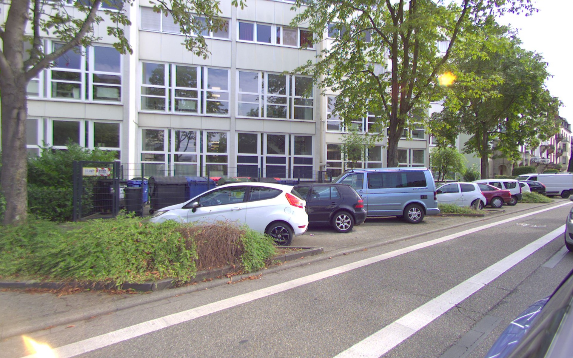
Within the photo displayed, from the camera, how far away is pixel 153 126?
56.0 feet

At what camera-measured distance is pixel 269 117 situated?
60.9 feet

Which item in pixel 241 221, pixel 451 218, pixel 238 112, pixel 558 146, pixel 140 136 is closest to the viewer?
pixel 241 221

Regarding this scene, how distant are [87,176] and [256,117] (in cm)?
1000

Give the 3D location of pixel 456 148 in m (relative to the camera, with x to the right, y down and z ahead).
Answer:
(16.25, -2.43, 27.73)

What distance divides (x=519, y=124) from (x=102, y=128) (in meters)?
27.1

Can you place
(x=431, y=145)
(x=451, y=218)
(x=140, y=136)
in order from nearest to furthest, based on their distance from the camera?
(x=451, y=218) → (x=140, y=136) → (x=431, y=145)

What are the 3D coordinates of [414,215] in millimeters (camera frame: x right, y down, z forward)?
(4656, 1366, 10480)

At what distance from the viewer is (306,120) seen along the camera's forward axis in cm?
1906

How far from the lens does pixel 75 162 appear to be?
926cm

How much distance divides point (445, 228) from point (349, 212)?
10.7 feet

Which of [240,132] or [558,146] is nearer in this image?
[240,132]

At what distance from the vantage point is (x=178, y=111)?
17.4 m

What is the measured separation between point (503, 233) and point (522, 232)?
0.70 meters

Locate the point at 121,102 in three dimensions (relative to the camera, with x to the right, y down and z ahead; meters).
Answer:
(-8.23, -3.59, 15.12)

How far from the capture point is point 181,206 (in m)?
6.81

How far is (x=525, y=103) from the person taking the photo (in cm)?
2187

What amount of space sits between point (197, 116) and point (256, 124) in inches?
140

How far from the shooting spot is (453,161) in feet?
92.7

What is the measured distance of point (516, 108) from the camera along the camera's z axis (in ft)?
66.1

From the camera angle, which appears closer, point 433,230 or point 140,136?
point 433,230

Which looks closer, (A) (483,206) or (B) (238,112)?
(A) (483,206)

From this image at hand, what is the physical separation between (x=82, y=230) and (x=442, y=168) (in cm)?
3132
